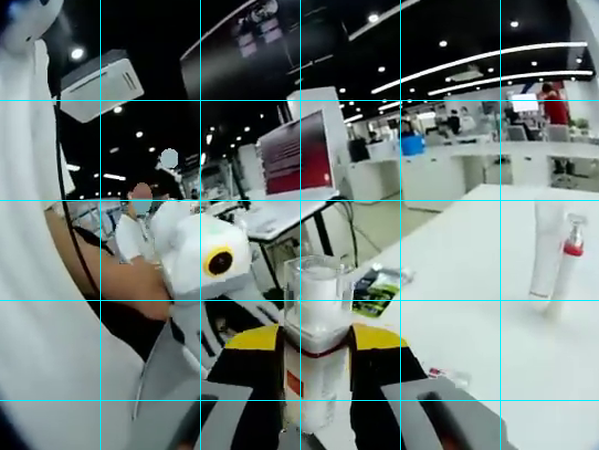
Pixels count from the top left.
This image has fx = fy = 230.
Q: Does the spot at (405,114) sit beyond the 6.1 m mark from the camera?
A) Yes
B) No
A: B)
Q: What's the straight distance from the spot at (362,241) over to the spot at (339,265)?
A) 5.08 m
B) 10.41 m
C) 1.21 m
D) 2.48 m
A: D)
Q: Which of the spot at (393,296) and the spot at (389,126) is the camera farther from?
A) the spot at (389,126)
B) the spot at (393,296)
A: A)
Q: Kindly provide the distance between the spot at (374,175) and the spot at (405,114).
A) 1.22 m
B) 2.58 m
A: B)
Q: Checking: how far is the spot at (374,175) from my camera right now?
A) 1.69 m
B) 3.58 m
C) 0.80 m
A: B)
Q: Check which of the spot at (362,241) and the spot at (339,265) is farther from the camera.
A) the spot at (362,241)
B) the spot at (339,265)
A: A)
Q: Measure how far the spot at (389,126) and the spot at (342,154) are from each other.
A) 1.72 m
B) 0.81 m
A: A)
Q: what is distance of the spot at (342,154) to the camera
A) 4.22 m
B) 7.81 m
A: A)
